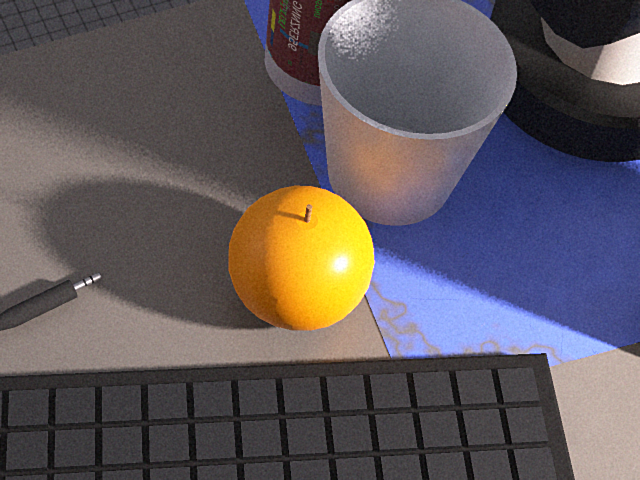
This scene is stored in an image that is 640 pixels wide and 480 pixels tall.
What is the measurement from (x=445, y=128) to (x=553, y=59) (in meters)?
0.067

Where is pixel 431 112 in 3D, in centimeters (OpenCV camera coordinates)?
(5.6, -6.4, 61.3)

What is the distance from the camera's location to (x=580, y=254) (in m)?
0.599

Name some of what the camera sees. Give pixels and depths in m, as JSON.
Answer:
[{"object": "cup", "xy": [412, 91], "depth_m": 0.610}]

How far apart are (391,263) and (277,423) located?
0.109m

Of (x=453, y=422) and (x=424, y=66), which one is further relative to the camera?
(x=424, y=66)

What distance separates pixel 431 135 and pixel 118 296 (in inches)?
6.33

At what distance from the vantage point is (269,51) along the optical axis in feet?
2.069

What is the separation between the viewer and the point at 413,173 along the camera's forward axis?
0.549m

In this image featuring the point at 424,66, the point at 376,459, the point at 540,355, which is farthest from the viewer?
the point at 424,66

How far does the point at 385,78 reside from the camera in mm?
604

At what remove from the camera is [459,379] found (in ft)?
1.756

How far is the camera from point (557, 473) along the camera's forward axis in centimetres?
51.8

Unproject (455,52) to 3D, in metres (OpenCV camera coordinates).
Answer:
(0.064, -0.089, 0.583)

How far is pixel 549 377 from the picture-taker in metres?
0.544

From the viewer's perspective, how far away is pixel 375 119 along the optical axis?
2.044 feet

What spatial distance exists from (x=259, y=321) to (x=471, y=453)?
11.4cm

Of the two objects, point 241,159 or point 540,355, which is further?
point 241,159
